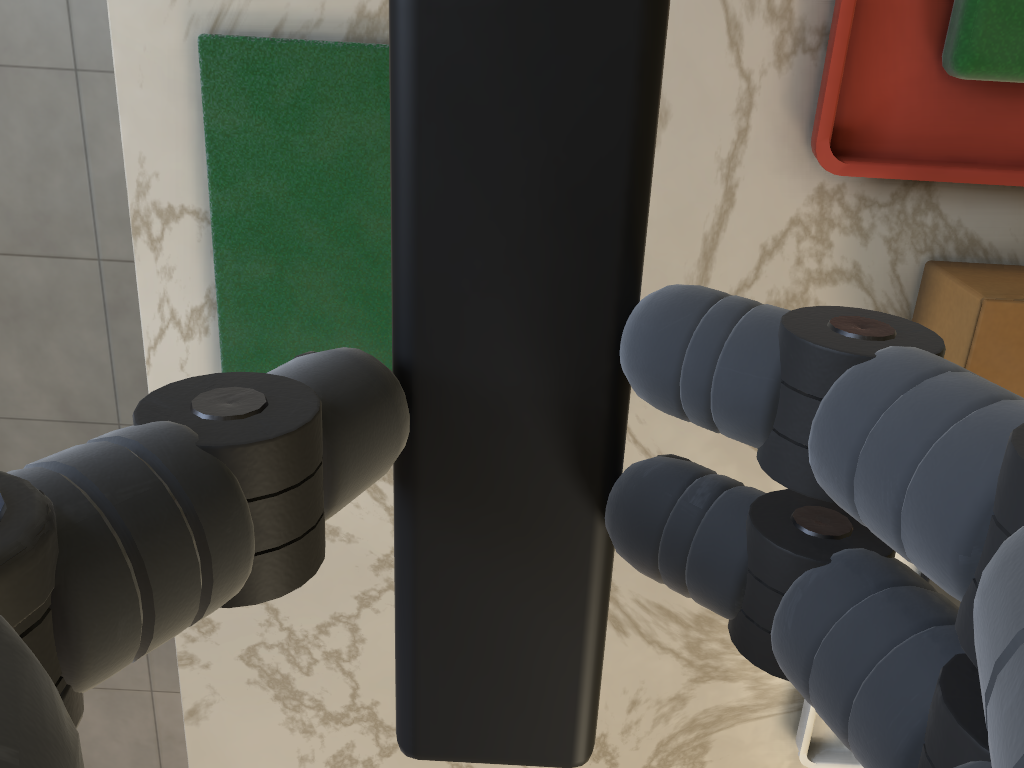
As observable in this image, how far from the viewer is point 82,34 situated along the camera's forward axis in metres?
1.54

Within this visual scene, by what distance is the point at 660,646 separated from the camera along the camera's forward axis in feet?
2.95

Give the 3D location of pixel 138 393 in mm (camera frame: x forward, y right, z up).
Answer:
(1790, -720, -18)

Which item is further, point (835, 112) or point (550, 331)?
point (835, 112)

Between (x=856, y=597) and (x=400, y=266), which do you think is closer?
(x=856, y=597)

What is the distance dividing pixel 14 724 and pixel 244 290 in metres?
0.70

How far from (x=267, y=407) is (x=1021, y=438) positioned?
8.9cm

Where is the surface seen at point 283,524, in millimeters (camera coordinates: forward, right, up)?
(122, -30, -18)

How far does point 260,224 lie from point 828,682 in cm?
67.2

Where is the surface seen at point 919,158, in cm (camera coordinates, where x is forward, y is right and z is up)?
(70.9, 31.1, 17.2)

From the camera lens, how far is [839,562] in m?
0.13

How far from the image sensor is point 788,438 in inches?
4.94

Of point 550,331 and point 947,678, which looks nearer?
point 947,678

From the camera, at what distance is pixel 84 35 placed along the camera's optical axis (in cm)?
153.9

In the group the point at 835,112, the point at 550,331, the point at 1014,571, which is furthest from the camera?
the point at 835,112

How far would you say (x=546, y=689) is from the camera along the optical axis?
17.5 cm

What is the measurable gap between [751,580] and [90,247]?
175.8 centimetres

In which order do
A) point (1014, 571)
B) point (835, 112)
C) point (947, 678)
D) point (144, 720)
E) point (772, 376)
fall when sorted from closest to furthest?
point (1014, 571)
point (947, 678)
point (772, 376)
point (835, 112)
point (144, 720)

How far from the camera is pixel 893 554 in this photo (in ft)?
0.43

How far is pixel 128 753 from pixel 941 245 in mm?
2099

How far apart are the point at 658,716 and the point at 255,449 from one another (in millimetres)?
899

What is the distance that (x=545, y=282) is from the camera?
143mm

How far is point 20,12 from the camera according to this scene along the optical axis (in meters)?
1.53
